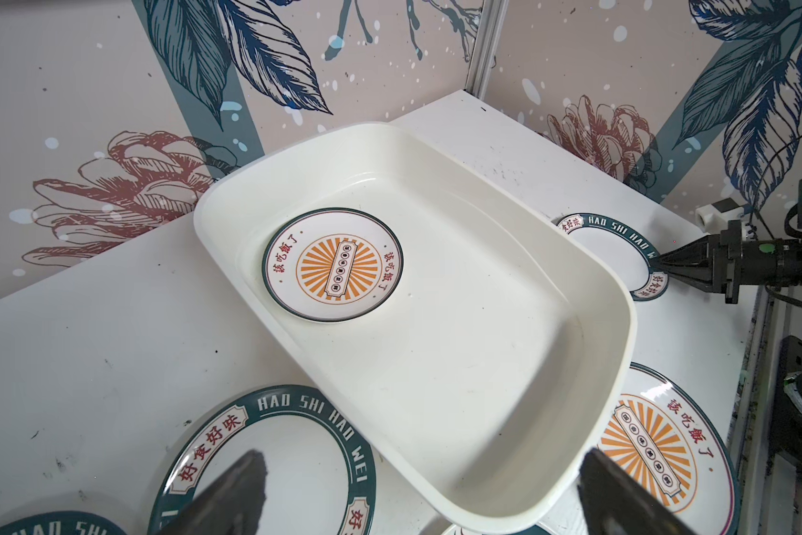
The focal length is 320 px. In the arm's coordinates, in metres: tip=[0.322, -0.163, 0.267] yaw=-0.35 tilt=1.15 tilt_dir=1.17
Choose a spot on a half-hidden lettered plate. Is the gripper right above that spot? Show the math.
Half-hidden lettered plate: at (660, 438)
Where the gripper would land: (388, 528)
Error right in the image: about 0.306 m
Error up in the image: about 0.077 m
Image right, in the arm's axes = (cos(yaw), sin(yaw)) = (cos(-0.35), sin(-0.35)) = (0.939, -0.343)
Image up, in the arm's axes = (-sin(yaw), cos(yaw)) = (0.343, 0.939)
Move = error right * image right + error up * image up = 0.306 * (0.939, -0.343) + 0.077 * (0.343, 0.939) = (0.314, -0.033) m
Target = tip + move = (0.322, -0.163) + (0.314, -0.033) = (0.636, -0.196) m
Length of the move = sqrt(0.314^2 + (-0.033)^2) = 0.316 m
Lined up (within 0.02 m)? 0.316 >= 0.02, so no
